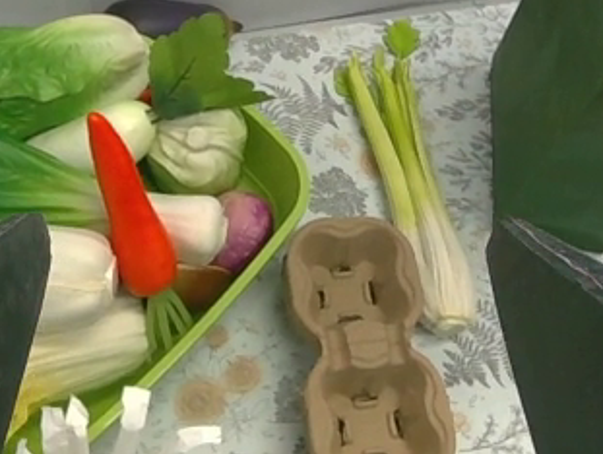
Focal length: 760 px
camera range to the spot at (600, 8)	541 mm.
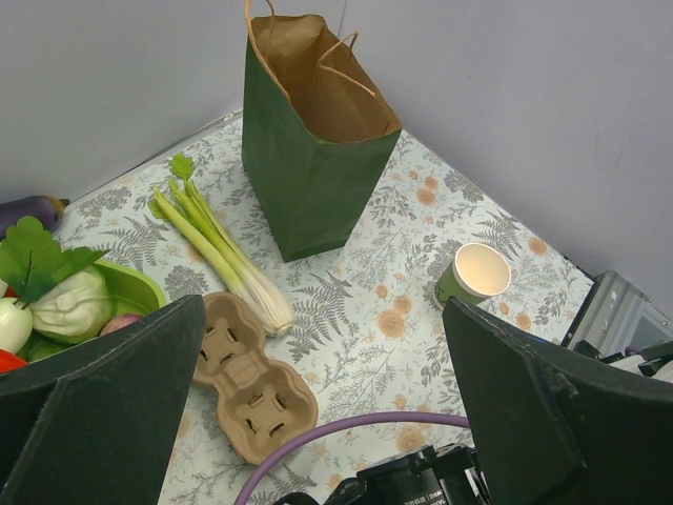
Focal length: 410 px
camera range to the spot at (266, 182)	611 mm.
